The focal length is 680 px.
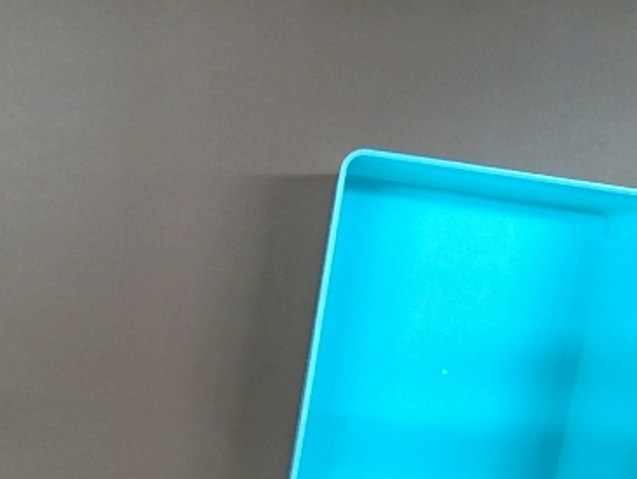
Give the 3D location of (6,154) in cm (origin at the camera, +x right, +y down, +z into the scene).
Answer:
(-25.3, -7.0, 52.6)

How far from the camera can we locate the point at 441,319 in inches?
22.10

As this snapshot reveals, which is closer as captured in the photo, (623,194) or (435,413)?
(623,194)

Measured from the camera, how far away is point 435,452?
566 mm

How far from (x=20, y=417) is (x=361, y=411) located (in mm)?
288

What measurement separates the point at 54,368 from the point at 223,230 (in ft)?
0.60

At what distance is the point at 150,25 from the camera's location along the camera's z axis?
53.3 cm

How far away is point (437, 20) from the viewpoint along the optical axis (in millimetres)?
553

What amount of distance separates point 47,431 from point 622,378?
0.46 metres

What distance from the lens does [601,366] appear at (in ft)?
1.79

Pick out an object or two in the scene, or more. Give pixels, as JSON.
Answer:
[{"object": "bin", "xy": [317, 391]}]

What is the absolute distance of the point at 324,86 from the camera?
0.55 m

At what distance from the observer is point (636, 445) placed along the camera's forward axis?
488 millimetres

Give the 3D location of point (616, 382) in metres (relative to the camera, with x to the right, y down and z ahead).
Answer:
(0.222, 0.108, 0.524)

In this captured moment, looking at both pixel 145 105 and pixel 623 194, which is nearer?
pixel 623 194

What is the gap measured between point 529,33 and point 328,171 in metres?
0.19

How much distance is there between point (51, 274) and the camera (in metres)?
0.53

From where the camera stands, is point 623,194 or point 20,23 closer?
point 623,194
